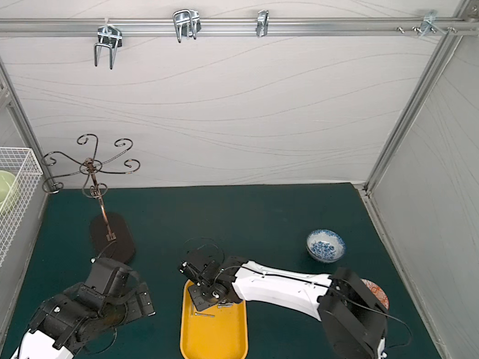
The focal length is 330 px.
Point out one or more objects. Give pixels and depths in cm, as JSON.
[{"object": "blue white patterned bowl", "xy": [326, 246], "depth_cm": 105.9}, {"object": "bronze hook stand", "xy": [112, 238], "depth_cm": 107.2}]
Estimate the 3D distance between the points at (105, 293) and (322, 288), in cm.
35.1
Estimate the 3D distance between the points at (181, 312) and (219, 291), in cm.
24.6
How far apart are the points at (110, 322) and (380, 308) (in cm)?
45.2
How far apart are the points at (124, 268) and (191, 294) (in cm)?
28.6
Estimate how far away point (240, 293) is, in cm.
63.6
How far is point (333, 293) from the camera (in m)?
0.537
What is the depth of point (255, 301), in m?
0.626
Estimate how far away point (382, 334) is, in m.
0.536
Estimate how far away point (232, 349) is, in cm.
85.9
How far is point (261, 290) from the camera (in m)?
0.592
